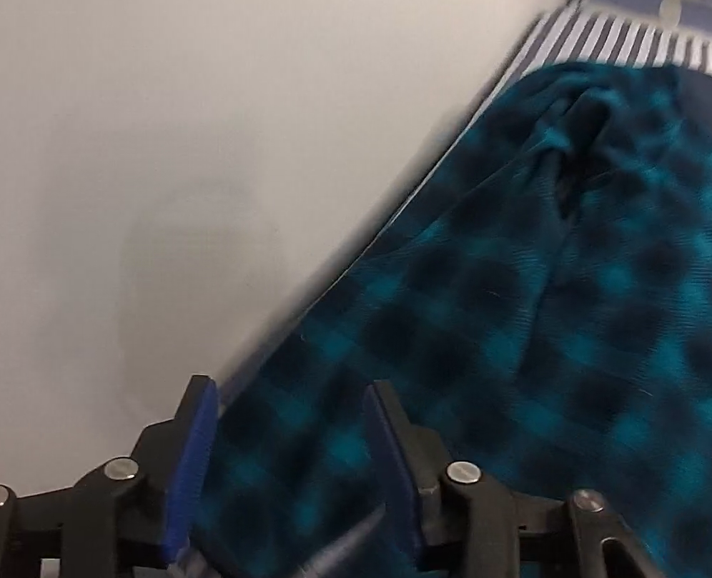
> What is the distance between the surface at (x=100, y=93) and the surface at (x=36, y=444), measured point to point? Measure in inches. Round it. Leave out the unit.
8
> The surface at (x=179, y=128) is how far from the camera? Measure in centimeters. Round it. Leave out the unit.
20
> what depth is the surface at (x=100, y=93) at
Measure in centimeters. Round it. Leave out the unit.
16
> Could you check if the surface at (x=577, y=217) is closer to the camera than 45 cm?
yes
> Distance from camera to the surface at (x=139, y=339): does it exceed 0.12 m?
yes
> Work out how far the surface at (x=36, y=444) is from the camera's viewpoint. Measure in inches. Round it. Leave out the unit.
8
